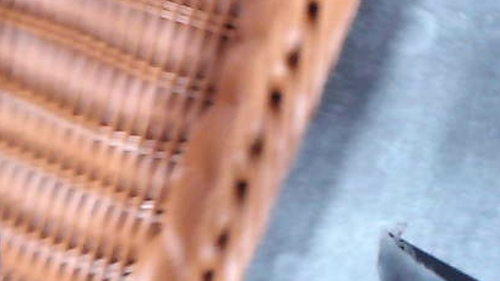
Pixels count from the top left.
To center the gripper's aim on the brown wicker basket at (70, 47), which vertical direction in the camera picture? Use a full sentence. Going by the hand-eye camera, the hand must shift toward the brown wicker basket up.
Is the gripper more to the left than the brown wicker basket is? Write 1 for yes and 0 for no. 0
If the gripper moves 16cm in the direction it points, is it still short of the brown wicker basket, or not? Write 1 for yes and 0 for no. 0
